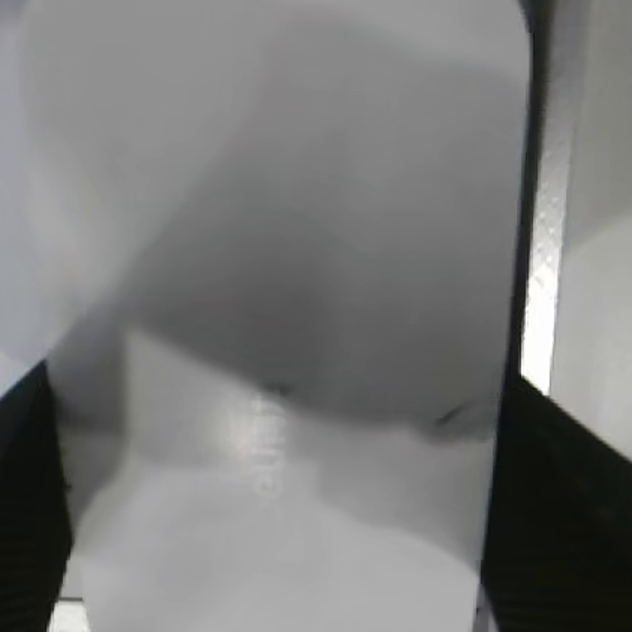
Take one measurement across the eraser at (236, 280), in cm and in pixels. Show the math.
Actual span ≈ 5.6 cm
Endpoints: (77, 280), (512, 280)
Apparent span = 512 - 77 = 435 px
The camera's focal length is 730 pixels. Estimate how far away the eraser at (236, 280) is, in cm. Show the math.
Distance from the camera = focal length × actual span / apparent span = 730 × 5.6 / 435 = 9.4 cm
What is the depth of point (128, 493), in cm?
10.6
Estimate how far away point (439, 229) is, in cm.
9.2
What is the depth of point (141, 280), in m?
0.096
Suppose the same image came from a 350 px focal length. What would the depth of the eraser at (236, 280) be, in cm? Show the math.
Distance from the camera = focal length × actual span / apparent span = 350 × 5.6 / 435 = 4.5 cm
